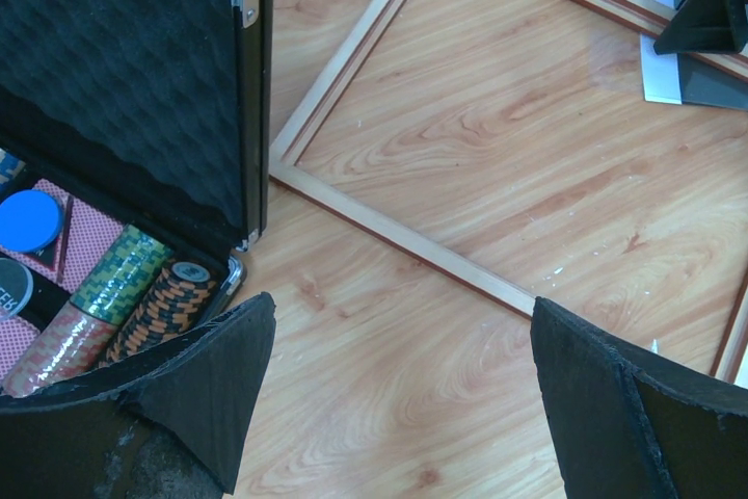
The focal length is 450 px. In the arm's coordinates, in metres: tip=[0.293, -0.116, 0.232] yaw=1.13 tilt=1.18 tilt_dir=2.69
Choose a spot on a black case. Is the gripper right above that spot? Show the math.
Black case: pixel (113, 88)
Where the gripper would land: (395, 353)
Gap right in the image ~ -0.186 m
Gap up in the image ~ 0.158 m
Image right, in the arm's axes = (cos(yaw), sin(yaw)) = (cos(1.13), sin(1.13)) = (0.427, 0.904)
Image up, in the arm's axes = (-sin(yaw), cos(yaw)) = (-0.904, 0.427)
Move = gap right * image right + gap up * image up = -0.186 * (0.427, 0.904) + 0.158 * (-0.904, 0.427) = (-0.222, -0.101) m
Target = tip + move = (0.293, -0.116) + (-0.222, -0.101) = (0.071, -0.217) m
Distance to move = sqrt((-0.222)**2 + (-0.101)**2) = 0.244 m
Lined up (within 0.02 m)? 0.244 >= 0.02, so no
